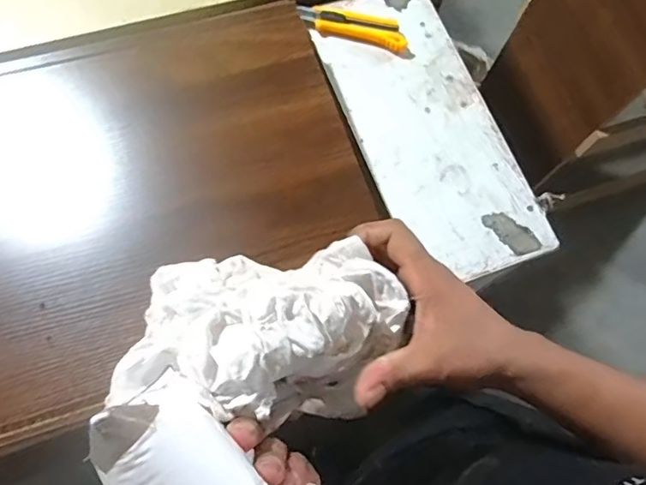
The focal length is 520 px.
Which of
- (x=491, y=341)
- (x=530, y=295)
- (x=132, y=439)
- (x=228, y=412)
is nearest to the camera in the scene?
(x=132, y=439)

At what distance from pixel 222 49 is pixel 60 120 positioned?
184mm

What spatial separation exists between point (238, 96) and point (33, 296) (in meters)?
0.281

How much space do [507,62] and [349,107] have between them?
0.668 metres

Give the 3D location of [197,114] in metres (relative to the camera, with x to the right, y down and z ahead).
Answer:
(-0.130, -0.133, 0.544)

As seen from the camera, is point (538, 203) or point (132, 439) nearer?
point (132, 439)

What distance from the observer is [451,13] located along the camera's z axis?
1802 mm

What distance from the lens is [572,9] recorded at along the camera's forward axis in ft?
3.150

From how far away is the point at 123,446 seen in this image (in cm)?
21.1

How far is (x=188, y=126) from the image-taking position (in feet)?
1.770

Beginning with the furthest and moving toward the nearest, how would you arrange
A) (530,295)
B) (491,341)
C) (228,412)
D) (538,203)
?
(530,295)
(538,203)
(491,341)
(228,412)

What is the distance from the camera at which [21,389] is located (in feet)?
1.526

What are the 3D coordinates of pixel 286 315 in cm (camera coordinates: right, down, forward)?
(-1.9, 3.9, 28.1)

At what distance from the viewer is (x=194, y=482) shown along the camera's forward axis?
22.1 centimetres

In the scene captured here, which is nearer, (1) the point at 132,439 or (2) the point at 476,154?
(1) the point at 132,439

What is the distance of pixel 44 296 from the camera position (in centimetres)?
49.0

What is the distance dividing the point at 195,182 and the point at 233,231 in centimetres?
6.3

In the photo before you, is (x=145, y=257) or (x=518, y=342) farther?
(x=145, y=257)

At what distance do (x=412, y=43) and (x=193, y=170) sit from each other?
1.177 ft

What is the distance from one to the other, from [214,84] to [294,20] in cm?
12.7

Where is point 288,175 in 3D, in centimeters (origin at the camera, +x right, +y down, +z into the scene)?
(-3.5, -6.9, 53.5)

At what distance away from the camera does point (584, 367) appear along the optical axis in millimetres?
329

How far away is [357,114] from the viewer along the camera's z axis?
65.4cm
